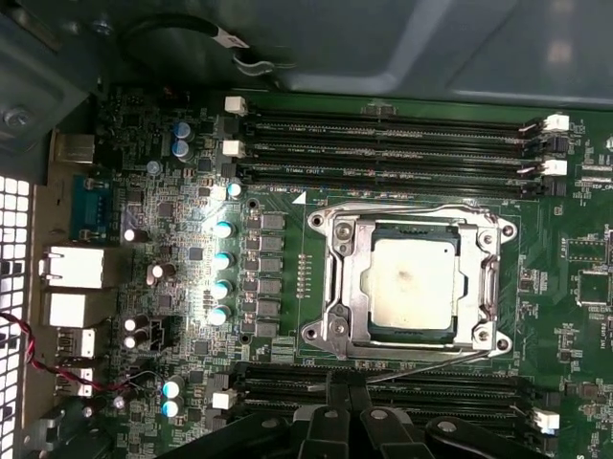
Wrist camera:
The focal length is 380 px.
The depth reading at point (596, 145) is 18.7 centimetres.
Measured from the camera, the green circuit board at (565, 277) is 18.6 centimetres away.
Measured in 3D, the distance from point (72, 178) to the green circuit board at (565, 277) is 24.1 centimetres.
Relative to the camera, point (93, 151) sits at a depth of 16.3 centimetres.
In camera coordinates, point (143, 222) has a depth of 18.7 centimetres.
